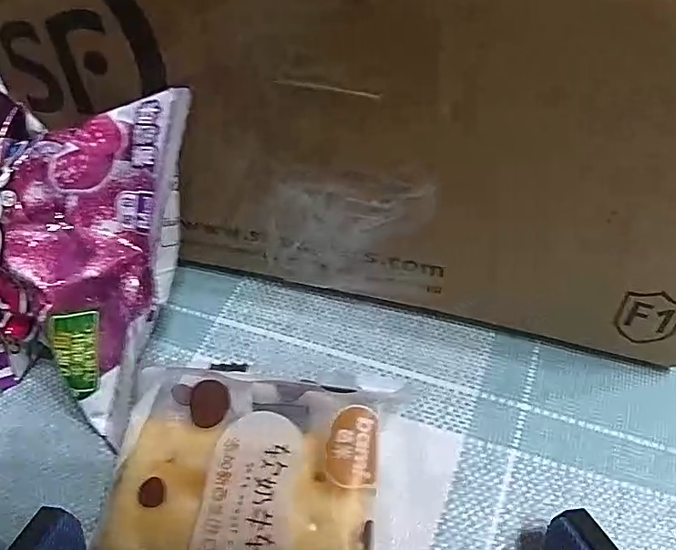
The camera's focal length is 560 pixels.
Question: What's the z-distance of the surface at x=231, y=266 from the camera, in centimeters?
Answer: Depth: 18.6 cm.

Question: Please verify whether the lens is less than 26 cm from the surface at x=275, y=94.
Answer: yes

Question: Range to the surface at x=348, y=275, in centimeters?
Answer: Roughly 17.0 cm.

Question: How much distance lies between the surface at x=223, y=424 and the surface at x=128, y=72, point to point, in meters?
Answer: About 0.095 m.

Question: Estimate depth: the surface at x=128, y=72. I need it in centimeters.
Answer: It's 13.4 cm away.

